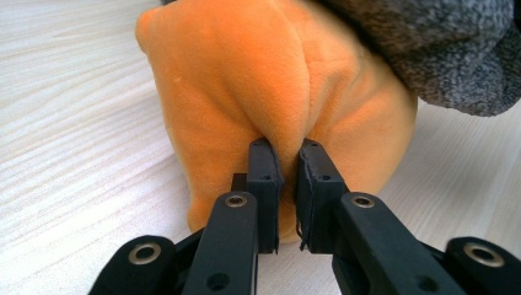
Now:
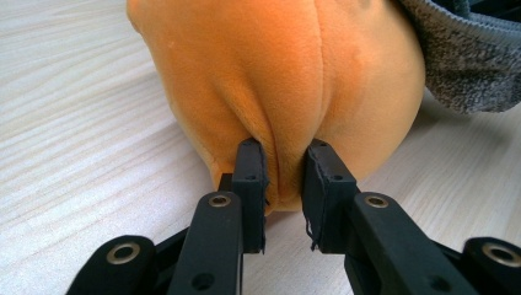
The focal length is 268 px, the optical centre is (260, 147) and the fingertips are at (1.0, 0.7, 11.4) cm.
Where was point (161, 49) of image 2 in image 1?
[165, 80]
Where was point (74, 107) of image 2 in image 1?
[74, 128]
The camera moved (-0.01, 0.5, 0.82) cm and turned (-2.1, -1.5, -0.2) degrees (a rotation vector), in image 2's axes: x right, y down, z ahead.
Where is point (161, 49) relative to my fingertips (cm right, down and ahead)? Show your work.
Same point in image 1: (165, 80)
Lens distortion: small
With the camera's turn undone = (165, 80) rotated by (2.1, 1.5, 0.2) degrees = (172, 70)
Disparity in y = 70 - 49 = 21 px
Pixels from centre = 70 - 147 = -77 px
Depth = (focal length * move down - pixels from centre * move ahead) / disparity = (268 * 0.5 - (-77) * 0.82) / 21 = (134 - (-63.14)) / 21 = 197.14 / 21 = 9.4 cm
Right of the camera = (x - centre x) * depth / focal length = (161 - 260) * 9.4 / 268 = -3.5 cm
Down from the camera = (y - centre y) * depth / focal length = (49 - 147) * 9.4 / 268 = -3.4 cm
From the fingertips = (right, down, depth) - fingertips = (-3.5, -3.4, 9.4) - (1.0, 0.7, 11.4) = (-4.5, -4.1, -2.0) cm
If I closed now, would that point be between the fingertips? no
